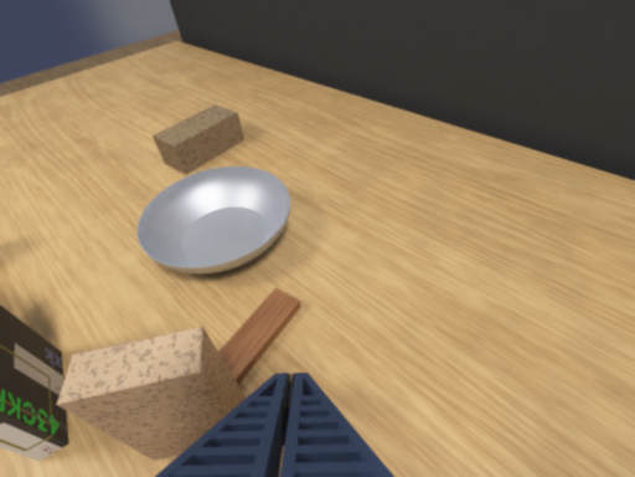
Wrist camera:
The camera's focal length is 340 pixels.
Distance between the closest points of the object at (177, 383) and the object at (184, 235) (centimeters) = 10.4 centimetres
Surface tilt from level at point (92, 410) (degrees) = 90 deg
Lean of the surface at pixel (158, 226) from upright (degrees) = 40 deg
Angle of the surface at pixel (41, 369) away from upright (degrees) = 0 deg
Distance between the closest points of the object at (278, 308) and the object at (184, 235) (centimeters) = 3.4 centimetres
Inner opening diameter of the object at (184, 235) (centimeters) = 15.3 centimetres
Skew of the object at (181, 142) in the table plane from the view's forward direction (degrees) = 43 deg
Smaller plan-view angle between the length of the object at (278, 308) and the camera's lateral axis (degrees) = 56 deg
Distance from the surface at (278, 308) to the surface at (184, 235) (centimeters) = 15.6 centimetres
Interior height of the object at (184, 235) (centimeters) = 3.6 centimetres
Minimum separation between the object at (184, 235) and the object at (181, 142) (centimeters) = 6.9 centimetres
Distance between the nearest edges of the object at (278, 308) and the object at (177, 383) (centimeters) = 0.4 centimetres
